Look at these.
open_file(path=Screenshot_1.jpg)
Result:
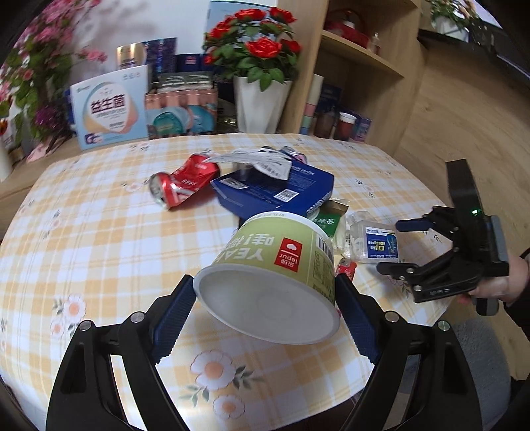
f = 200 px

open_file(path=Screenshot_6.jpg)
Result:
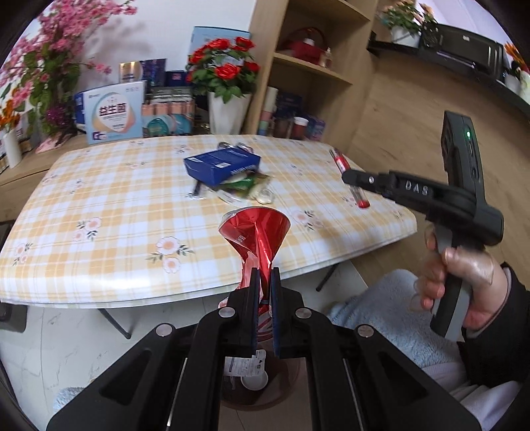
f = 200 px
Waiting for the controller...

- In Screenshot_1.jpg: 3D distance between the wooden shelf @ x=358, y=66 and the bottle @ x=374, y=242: 93.0 centimetres
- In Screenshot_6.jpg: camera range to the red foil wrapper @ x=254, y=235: 12.9 centimetres
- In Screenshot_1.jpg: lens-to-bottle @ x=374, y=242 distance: 23.5 centimetres
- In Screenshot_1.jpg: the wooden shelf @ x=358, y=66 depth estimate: 68.3 centimetres
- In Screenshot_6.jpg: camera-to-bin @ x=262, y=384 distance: 48.0 centimetres
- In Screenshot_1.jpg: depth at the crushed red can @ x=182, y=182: 25.1 centimetres
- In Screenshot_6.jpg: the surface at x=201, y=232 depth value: 33.8 centimetres
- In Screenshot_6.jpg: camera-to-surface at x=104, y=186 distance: 37.0 centimetres
